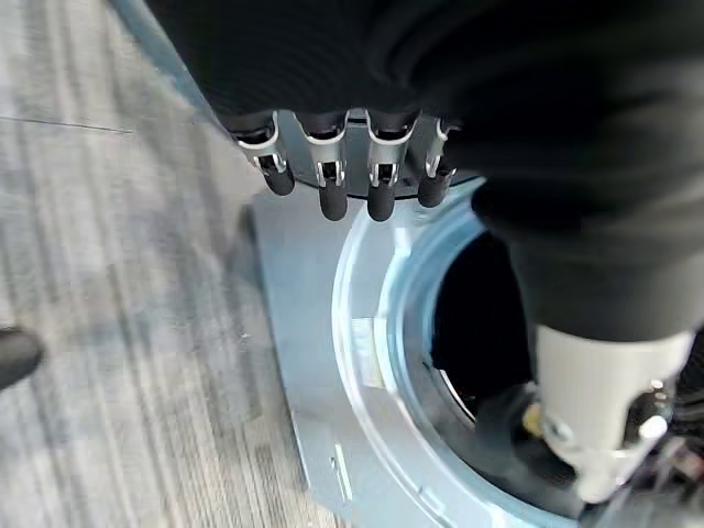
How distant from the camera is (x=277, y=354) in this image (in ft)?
1.788

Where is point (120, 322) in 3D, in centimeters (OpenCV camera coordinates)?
(-30.4, 5.0, 43.9)

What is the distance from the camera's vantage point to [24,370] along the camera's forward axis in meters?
0.368

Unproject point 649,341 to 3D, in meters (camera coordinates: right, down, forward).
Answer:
(0.058, 0.012, 0.069)

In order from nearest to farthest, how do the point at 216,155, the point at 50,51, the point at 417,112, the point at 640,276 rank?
1. the point at 640,276
2. the point at 417,112
3. the point at 50,51
4. the point at 216,155

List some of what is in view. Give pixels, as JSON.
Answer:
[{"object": "washer", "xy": [331, 441]}]

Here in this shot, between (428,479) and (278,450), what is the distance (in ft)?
0.940

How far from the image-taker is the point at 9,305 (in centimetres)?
36.8

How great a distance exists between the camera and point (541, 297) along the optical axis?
0.242 feet

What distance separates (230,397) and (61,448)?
19.9cm

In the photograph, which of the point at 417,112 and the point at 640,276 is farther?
the point at 417,112

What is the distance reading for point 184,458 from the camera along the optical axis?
477 millimetres

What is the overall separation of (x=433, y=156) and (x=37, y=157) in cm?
48.3

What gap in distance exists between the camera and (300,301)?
484 millimetres

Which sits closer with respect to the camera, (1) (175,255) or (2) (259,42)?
(2) (259,42)

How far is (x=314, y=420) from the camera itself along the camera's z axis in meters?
0.504

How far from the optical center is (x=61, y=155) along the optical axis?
16.05 inches

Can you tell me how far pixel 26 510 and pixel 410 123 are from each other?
0.539 metres
